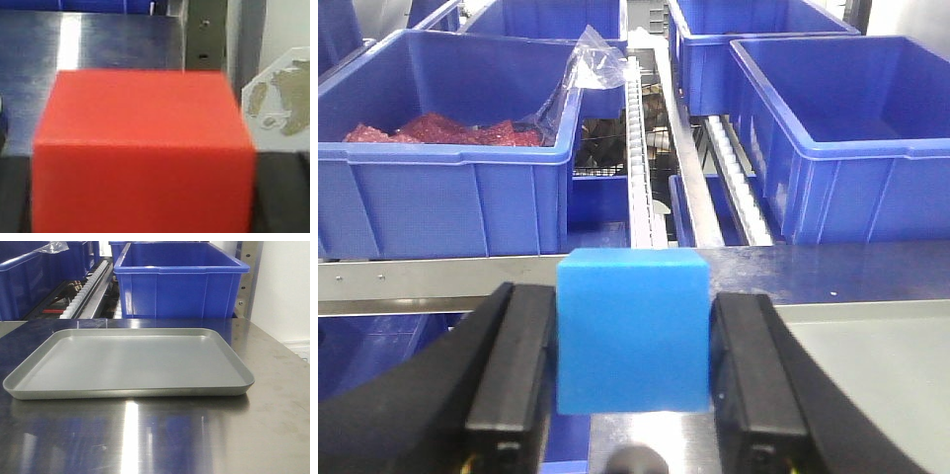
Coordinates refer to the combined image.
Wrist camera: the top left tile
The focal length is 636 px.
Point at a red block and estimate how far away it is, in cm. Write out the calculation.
Position in the image: (142, 196)
Endpoints: (31, 197), (251, 204)
Apparent size = sqrt((251 - 31)^2 + (204 - 197)^2) = 220 px
True size: about 3.4 cm
Distance = focal length * true size / apparent size = 636 * 3.4 / 220 = 9.8 cm
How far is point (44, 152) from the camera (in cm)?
9.5
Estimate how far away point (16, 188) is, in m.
0.104
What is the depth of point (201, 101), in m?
0.115
